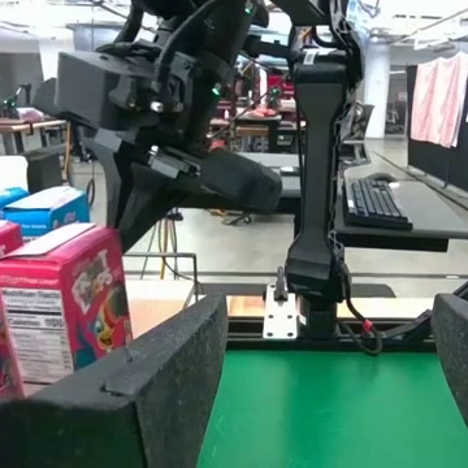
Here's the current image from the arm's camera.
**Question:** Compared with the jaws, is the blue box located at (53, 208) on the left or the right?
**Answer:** Left.

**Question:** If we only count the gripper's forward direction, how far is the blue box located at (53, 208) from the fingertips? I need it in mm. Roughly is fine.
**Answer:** About 232 millimetres.

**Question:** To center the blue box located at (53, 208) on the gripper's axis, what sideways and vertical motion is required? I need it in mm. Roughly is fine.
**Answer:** Left by 206 millimetres and down by 39 millimetres.

